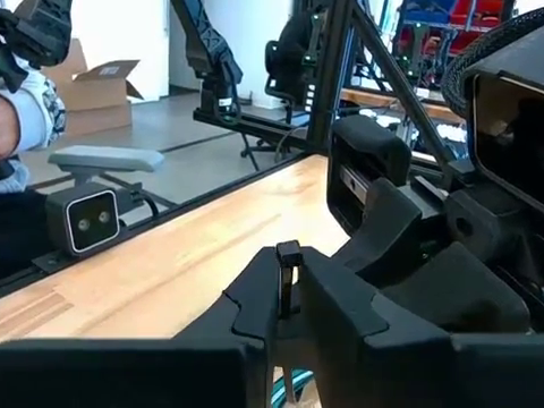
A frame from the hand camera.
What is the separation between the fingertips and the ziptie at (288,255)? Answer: around 0.011 meters
